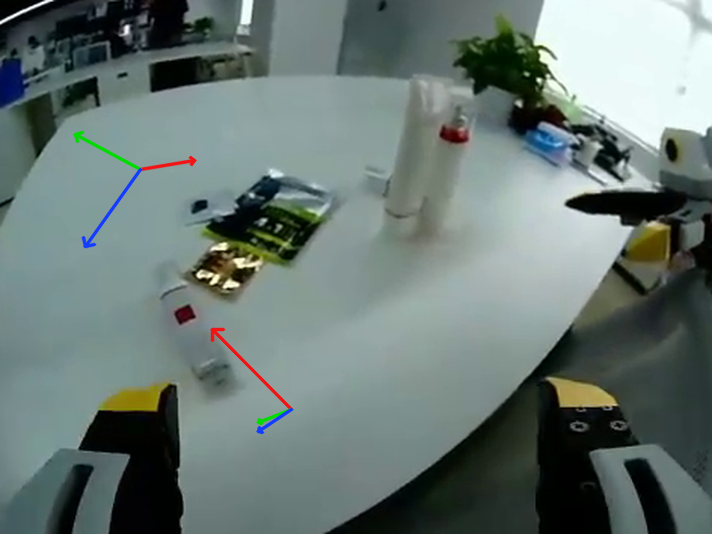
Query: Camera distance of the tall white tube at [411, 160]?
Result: 11.8 inches from the camera.
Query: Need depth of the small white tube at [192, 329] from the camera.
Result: 8.2 inches or so.
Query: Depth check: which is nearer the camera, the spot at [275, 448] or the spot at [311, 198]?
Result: Going with the spot at [275, 448].
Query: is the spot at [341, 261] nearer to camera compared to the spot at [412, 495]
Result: no
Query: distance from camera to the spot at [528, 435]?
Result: Looks like 8.2 inches.
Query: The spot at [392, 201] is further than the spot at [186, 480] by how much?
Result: Around 7.3 inches, I think.
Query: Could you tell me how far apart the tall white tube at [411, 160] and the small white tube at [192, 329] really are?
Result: Estimated: 9.7 inches.
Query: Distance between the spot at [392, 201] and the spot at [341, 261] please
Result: Roughly 3.3 inches in a straight line.
